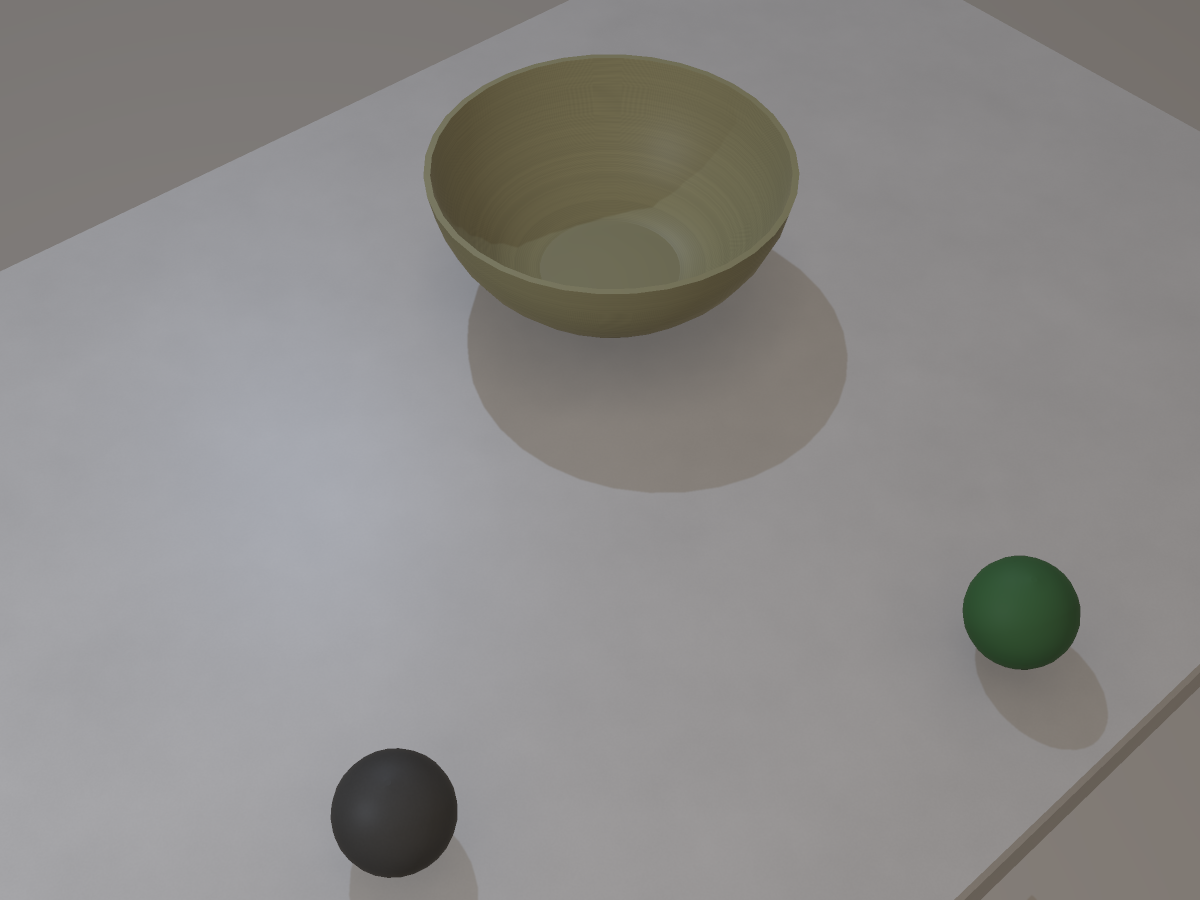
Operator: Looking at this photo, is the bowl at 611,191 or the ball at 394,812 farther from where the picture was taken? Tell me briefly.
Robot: That would be the bowl.
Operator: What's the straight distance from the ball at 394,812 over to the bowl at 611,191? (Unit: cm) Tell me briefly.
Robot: About 35.8 centimeters, straight-line.
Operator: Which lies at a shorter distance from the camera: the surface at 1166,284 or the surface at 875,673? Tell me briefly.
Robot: The closer one is the surface at 875,673.
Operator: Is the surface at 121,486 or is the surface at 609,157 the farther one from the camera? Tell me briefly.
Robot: That's the surface at 609,157.
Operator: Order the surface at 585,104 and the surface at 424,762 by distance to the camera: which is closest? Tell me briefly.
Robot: The surface at 424,762, by the look of it.
